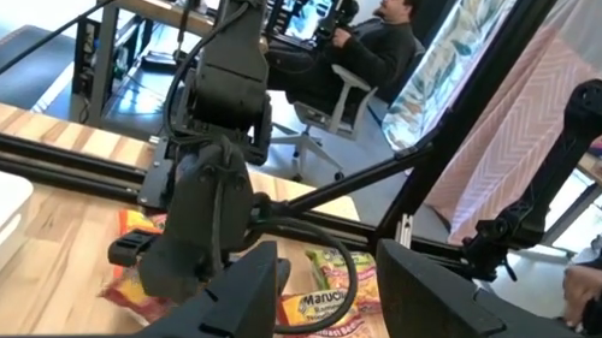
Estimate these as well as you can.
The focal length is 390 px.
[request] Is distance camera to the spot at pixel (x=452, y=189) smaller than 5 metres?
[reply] Yes.
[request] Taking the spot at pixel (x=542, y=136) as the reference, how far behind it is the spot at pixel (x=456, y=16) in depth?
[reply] 1.45 metres.
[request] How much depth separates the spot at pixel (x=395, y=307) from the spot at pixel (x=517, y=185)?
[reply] 2.41 metres.
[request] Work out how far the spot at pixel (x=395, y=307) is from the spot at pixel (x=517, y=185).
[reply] 2.77 metres.
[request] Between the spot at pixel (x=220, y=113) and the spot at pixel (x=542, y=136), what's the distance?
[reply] 2.50 metres.
